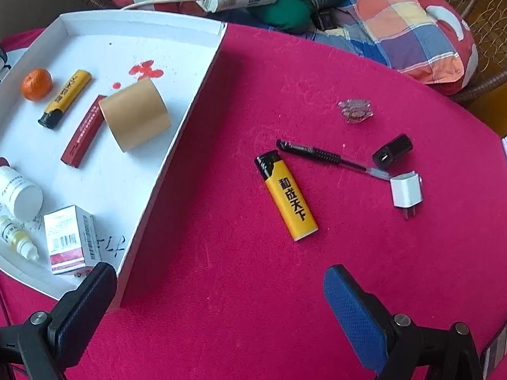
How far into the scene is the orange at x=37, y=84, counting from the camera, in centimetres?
21.4 centimetres

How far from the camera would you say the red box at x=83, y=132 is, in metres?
0.211 metres

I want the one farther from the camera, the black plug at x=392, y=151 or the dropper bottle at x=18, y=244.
the black plug

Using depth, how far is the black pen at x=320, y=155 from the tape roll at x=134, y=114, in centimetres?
17.0 centimetres

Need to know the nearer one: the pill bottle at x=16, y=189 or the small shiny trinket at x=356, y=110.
the pill bottle

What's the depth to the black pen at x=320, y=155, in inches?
8.8 inches

